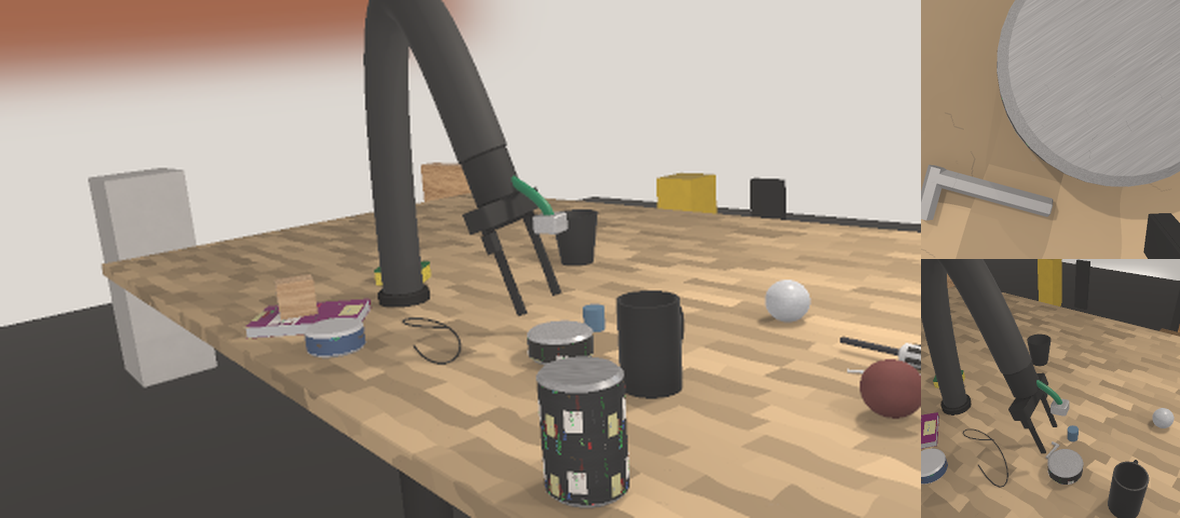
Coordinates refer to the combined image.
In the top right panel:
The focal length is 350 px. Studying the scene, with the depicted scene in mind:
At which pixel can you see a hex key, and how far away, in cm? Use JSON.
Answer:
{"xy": [976, 190], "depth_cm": 14.2}

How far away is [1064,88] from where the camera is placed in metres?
0.12

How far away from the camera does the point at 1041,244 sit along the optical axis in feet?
0.50

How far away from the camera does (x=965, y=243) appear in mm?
148

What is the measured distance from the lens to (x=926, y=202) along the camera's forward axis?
0.458ft

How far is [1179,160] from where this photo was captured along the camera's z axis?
0.12 meters

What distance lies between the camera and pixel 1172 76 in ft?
0.40

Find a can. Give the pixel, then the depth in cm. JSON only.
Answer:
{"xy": [1119, 65], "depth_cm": 12.1}

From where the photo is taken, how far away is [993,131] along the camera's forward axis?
150mm

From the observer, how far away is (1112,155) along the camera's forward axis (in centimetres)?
12.0
